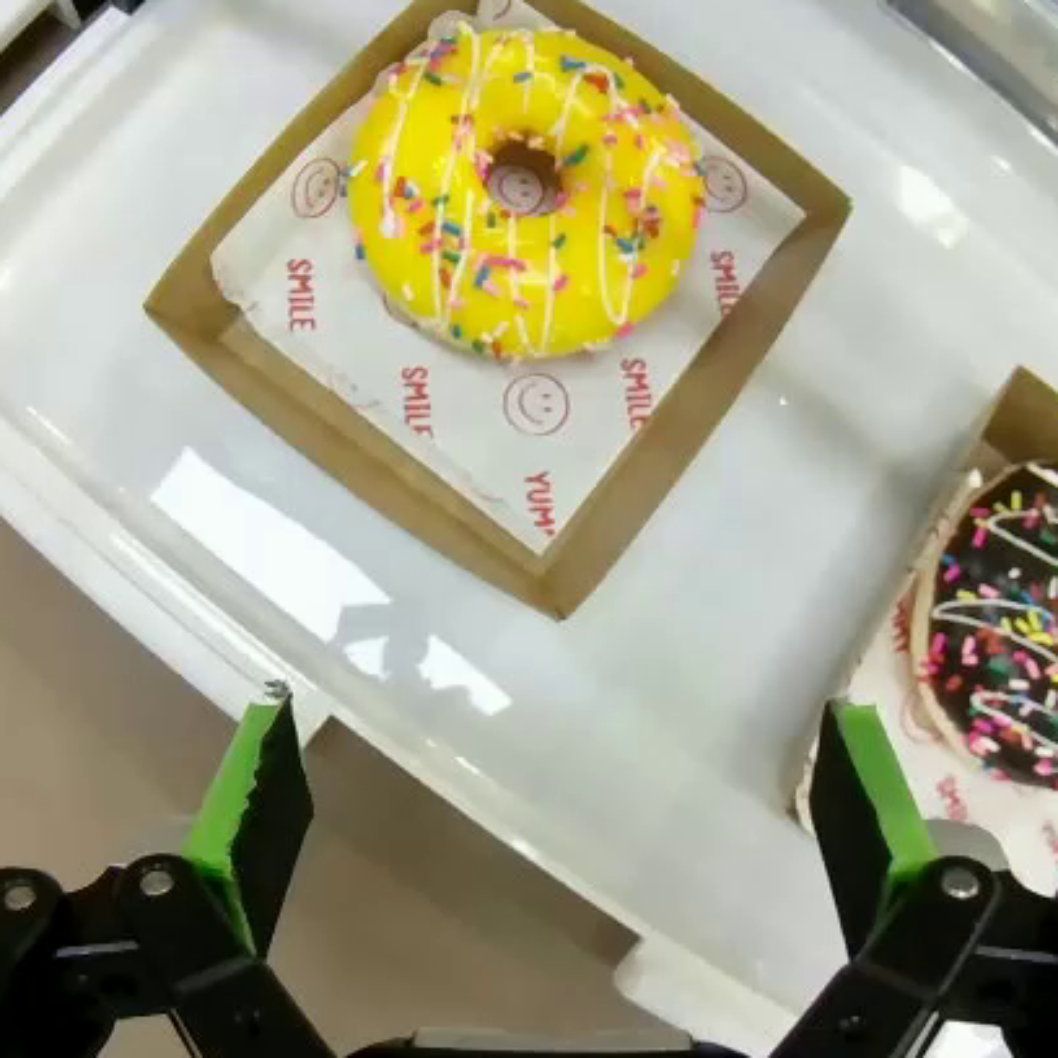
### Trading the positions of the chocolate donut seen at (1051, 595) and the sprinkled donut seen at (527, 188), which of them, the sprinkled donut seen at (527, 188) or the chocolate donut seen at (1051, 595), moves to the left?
The chocolate donut

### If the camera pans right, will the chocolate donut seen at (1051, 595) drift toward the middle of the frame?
Yes

